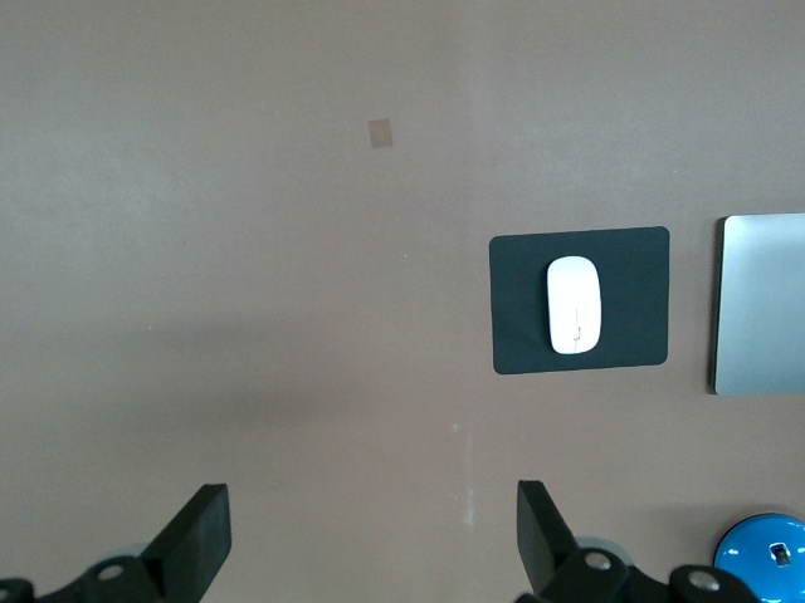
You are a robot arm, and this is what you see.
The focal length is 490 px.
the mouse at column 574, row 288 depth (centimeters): 55
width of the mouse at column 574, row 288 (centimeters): 6
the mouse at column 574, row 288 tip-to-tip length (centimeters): 11
